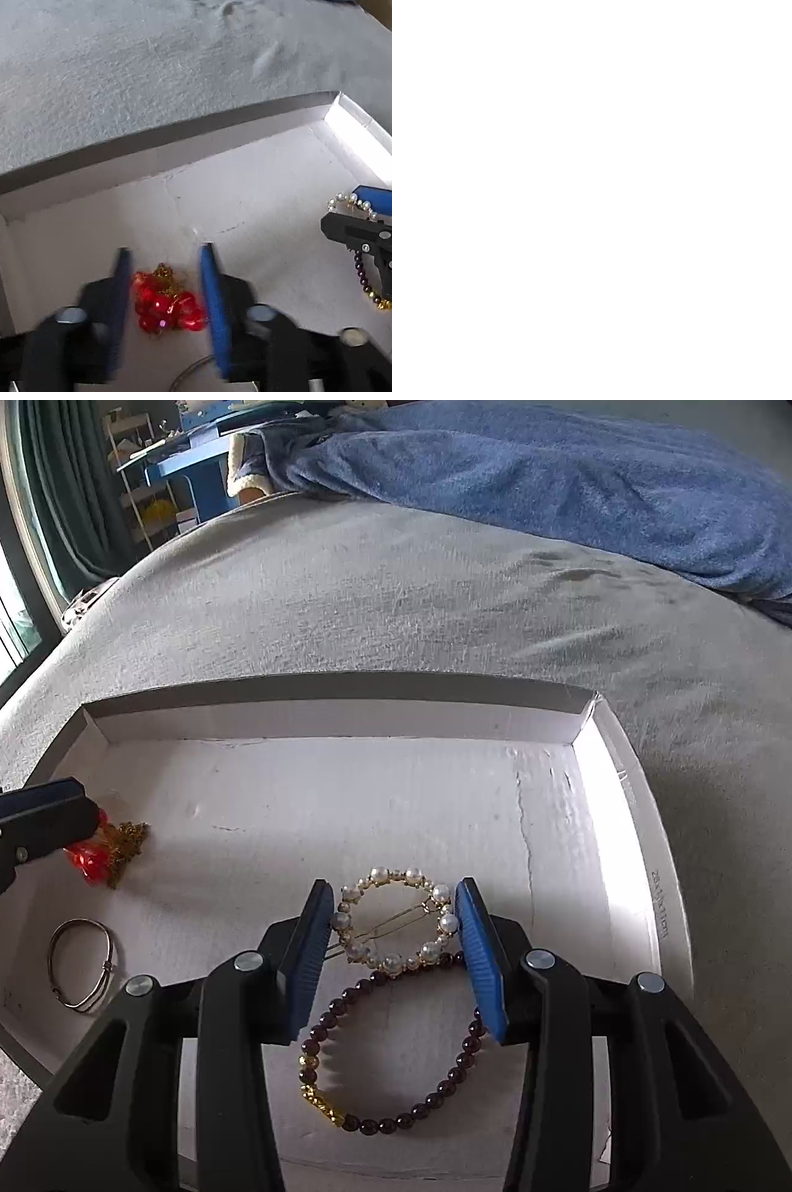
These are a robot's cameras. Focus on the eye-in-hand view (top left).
Could you work out the distance between the red pendant near <165, 303> and the point at <328, 16>? 0.755 metres
Is the point at <241, 124> nearer to the camera than the point at <110, 386>, or the other way round? the point at <110, 386>
closest to cam between the point at <328, 16> and the point at <133, 78>? the point at <133, 78>
The red pendant near <165, 303> and the point at <59, 197>: which one is nearer to the camera? the red pendant near <165, 303>
